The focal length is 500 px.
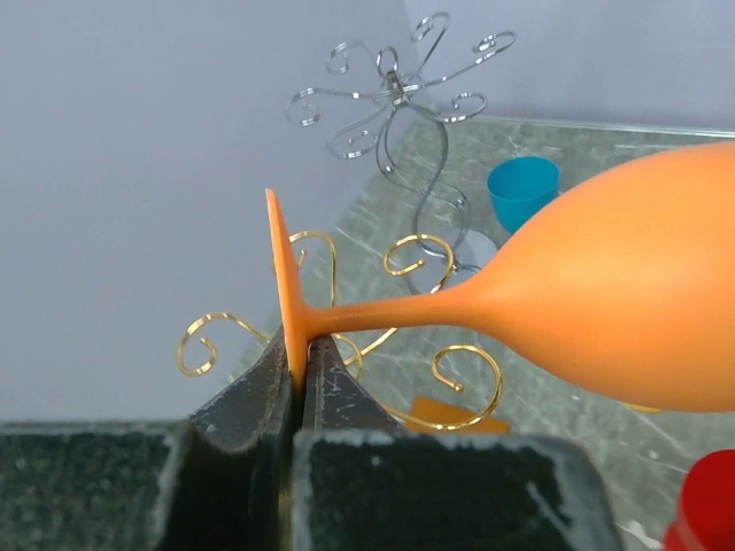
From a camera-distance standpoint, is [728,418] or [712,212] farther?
[728,418]

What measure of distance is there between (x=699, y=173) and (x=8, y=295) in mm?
614

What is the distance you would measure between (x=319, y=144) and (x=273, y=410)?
2.644 ft

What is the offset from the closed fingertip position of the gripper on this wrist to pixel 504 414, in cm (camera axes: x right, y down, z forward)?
(18.4, 15.3, 47.1)

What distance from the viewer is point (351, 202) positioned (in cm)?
95.4

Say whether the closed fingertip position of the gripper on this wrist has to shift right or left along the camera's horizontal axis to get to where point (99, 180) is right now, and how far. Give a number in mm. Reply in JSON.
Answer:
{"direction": "left", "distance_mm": 300}

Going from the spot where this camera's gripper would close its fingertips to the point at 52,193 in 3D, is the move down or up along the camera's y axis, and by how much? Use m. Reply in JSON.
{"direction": "up", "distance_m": 0.110}

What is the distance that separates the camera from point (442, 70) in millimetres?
1009

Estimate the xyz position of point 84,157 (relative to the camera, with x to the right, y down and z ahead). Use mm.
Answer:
(-325, -135, 542)

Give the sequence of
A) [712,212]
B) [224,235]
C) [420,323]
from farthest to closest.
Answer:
[224,235] → [420,323] → [712,212]

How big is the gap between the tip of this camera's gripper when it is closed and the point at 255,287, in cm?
68.1

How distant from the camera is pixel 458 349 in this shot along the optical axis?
2.260 feet

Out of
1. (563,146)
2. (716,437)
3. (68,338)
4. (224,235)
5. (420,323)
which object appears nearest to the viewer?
(420,323)

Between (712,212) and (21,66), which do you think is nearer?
(712,212)

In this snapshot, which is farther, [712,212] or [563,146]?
[563,146]

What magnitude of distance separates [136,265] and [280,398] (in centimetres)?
61.3

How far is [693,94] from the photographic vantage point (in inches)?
31.89

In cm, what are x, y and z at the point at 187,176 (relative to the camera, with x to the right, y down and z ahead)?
(-24.5, -13.5, 65.7)

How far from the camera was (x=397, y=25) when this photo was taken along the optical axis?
3.076 ft

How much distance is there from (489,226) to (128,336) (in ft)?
1.864

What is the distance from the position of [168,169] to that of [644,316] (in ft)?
2.044

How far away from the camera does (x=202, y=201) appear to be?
0.687 meters

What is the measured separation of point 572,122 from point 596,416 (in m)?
0.547

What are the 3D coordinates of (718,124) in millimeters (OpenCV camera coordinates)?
(554, -239, 825)

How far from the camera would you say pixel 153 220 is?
0.631 m

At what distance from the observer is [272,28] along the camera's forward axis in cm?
70.8

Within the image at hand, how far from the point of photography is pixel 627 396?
0.457ft
